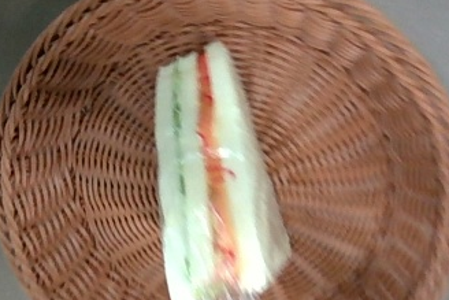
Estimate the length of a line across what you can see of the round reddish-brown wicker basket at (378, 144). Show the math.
Physical span ≈ 28.0 cm
Edge pixels: (27, 291), (430, 69)
Span in pixels = √((430 − 27)² + (291 − 69)²) = 460 px
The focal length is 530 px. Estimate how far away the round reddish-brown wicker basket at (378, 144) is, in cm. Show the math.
Depth = focal length × physical span / span in pixels = 530 × 28.0 / 460 = 32.3 cm
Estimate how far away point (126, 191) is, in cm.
35.5
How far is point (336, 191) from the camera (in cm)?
36.1
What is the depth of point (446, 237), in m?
0.330
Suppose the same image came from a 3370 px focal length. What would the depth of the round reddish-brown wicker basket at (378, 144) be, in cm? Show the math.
Depth = focal length × physical span / span in pixels = 3370 × 28.0 / 460 = 205.1 cm
